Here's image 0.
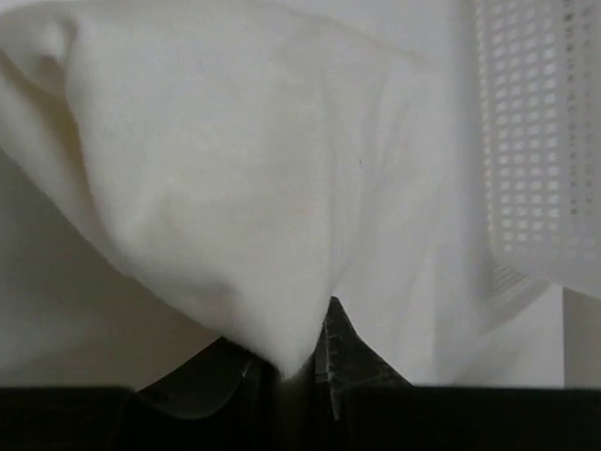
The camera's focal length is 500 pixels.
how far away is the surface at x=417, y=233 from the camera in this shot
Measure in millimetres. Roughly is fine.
338 mm
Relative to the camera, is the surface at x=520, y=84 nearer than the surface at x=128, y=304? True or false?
False
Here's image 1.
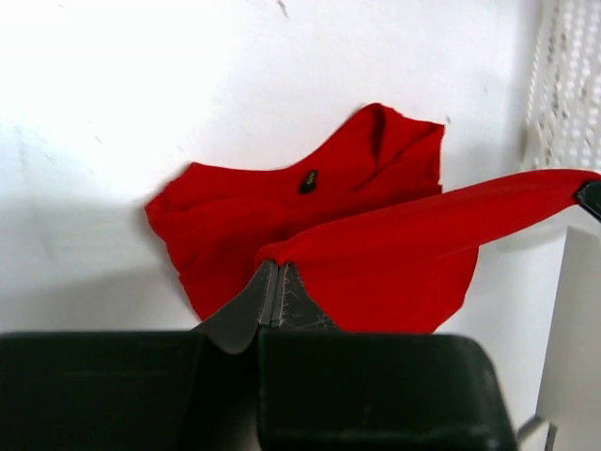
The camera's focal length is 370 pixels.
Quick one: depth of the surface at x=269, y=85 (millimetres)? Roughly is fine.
234 mm
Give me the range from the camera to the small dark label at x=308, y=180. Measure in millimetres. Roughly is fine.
260 mm
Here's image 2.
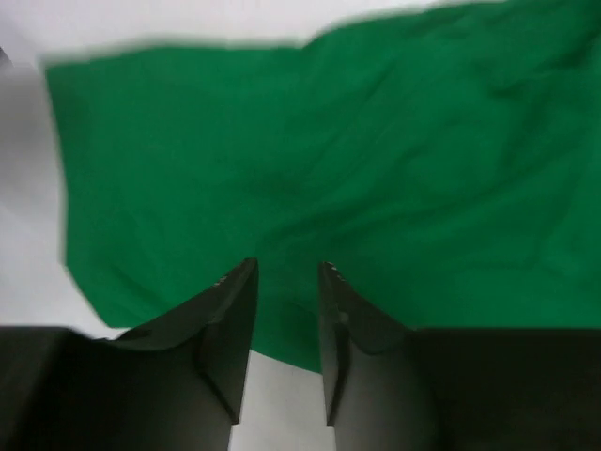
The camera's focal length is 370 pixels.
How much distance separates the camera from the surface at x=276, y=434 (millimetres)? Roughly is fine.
236 mm
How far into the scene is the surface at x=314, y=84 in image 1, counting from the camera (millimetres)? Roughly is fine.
255 mm
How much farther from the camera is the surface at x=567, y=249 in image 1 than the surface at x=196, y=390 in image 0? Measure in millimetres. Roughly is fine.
539 mm
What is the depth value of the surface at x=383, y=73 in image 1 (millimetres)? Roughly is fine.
293 mm
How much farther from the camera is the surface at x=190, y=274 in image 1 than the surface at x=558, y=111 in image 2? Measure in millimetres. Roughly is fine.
49 mm
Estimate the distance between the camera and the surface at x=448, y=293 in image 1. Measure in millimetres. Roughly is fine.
376 mm
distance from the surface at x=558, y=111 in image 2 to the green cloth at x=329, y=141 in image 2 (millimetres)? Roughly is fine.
108 mm
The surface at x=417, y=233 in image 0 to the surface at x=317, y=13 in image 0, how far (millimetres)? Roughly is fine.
154 mm
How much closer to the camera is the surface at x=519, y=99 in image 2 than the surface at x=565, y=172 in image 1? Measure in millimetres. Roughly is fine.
104 mm
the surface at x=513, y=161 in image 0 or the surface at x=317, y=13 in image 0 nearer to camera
The surface at x=317, y=13 in image 0
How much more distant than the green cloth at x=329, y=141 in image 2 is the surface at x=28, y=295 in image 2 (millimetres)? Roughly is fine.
71 mm
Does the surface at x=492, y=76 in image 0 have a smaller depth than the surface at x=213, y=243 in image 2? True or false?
False
